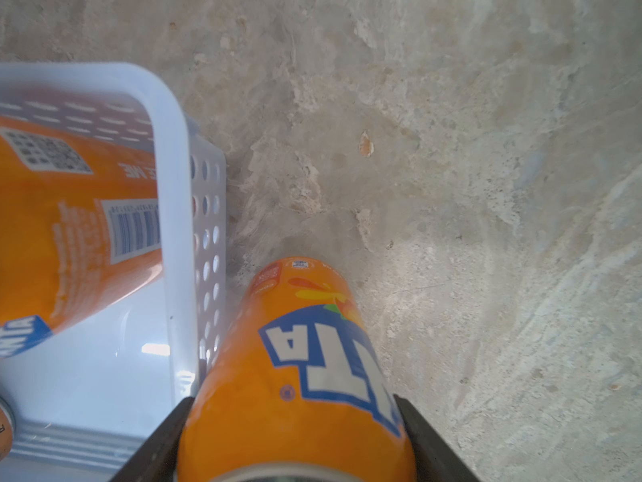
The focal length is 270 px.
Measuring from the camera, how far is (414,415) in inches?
3.29

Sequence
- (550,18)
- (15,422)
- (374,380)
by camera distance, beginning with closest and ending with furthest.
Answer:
1. (374,380)
2. (550,18)
3. (15,422)

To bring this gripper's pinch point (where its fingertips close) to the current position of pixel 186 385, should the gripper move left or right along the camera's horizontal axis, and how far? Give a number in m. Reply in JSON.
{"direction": "left", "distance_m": 0.037}

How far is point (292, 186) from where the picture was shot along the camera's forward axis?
0.525 ft

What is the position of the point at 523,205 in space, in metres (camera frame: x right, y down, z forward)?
(0.110, -0.017, 0.164)

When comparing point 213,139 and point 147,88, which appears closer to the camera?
point 147,88

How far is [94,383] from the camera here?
0.177 m

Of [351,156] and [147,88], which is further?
[351,156]

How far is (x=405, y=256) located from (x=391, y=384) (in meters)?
0.080

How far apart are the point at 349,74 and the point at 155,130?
4.42 inches

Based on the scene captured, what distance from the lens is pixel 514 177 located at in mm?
161

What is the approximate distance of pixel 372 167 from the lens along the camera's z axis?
159 mm

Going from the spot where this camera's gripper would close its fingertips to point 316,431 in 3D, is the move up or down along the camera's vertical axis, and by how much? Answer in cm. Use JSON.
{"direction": "up", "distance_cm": 1.8}

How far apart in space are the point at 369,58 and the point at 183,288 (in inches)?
5.61

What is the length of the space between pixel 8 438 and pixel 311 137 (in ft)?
0.979

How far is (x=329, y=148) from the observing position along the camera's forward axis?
157 millimetres

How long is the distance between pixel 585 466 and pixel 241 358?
248 millimetres

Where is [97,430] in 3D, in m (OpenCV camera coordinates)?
(-0.173, 0.136, 0.184)

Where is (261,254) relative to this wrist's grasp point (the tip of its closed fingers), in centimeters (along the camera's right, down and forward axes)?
(-2.8, -4.7, 7.3)

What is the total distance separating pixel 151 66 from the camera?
150 mm

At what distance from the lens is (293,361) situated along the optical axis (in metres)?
0.069

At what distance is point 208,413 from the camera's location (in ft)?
0.202

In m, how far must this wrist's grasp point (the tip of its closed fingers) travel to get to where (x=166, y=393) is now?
0.141

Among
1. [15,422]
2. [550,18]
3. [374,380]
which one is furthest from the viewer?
[15,422]

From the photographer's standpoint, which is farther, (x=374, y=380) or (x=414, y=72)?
(x=414, y=72)

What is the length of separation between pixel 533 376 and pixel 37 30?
0.355 metres

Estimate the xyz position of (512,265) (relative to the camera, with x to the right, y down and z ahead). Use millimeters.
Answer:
(109, 14, 169)
